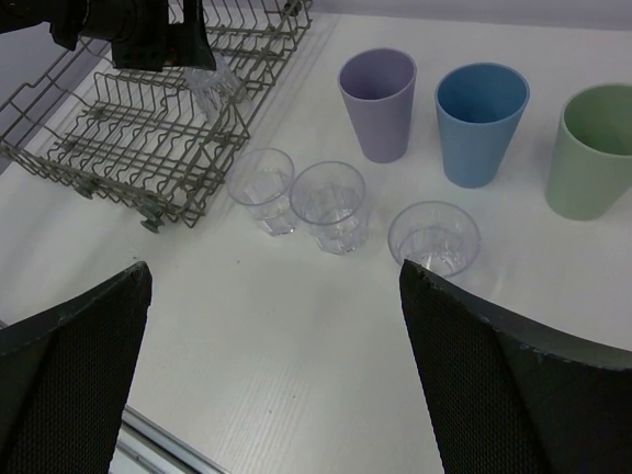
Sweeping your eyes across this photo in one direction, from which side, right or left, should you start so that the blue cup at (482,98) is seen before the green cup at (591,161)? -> left
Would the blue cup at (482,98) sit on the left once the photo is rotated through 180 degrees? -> yes
